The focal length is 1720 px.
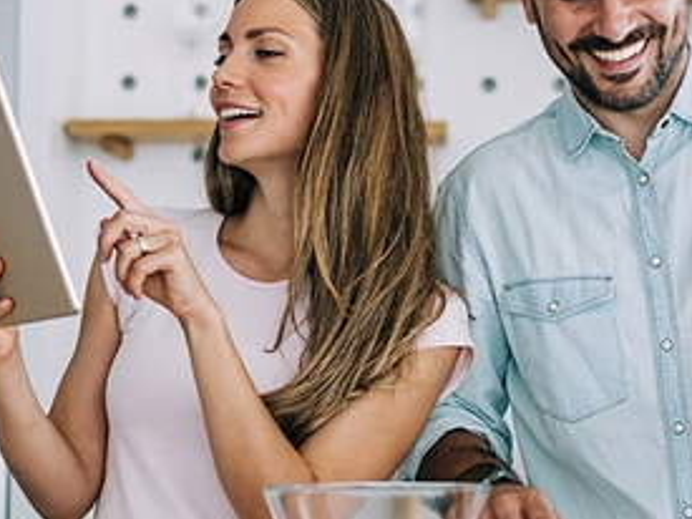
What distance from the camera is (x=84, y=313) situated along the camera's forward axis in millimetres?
2028

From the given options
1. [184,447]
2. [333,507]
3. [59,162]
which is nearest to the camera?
[333,507]

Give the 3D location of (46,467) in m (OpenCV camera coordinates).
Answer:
(-0.35, 0.24, 1.97)

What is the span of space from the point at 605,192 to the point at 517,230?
11 cm

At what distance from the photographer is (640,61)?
197 centimetres

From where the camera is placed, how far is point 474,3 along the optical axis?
356 cm

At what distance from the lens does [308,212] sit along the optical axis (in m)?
1.96

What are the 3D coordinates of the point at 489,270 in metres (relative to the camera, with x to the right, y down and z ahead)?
(0.17, 0.01, 2.07)

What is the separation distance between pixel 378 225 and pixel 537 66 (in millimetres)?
1668

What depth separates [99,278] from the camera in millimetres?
2025

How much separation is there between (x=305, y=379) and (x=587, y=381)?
35 centimetres

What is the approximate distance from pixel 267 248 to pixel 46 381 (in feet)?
4.04

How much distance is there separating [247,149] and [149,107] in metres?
1.60

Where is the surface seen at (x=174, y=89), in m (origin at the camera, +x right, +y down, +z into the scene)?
(-0.35, -0.35, 3.49)

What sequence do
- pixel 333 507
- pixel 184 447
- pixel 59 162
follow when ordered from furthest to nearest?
pixel 59 162 > pixel 184 447 > pixel 333 507

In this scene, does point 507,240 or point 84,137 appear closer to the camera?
point 507,240

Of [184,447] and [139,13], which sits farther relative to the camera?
[139,13]

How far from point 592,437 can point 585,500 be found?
78 millimetres

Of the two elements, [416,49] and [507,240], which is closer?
[507,240]

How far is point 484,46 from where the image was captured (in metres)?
3.57

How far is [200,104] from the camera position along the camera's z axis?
347 cm

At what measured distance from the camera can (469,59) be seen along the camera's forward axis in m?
3.57

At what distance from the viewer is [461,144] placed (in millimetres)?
3546
